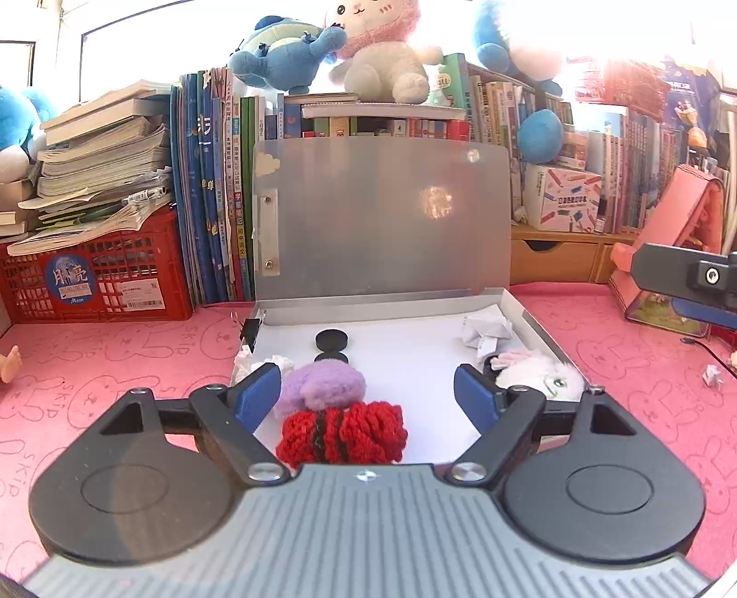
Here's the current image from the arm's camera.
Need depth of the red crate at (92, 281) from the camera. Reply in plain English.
Estimated at 35.5 cm.
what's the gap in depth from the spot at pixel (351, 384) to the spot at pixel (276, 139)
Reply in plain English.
By about 13.6 cm.
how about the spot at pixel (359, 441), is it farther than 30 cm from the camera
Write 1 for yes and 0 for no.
0
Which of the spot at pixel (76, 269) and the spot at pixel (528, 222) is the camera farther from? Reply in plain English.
I'd go with the spot at pixel (528, 222).
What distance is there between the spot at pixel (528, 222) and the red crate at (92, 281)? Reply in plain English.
About 64.1 cm, straight-line.
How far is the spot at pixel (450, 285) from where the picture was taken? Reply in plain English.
The depth is 42.1 cm.
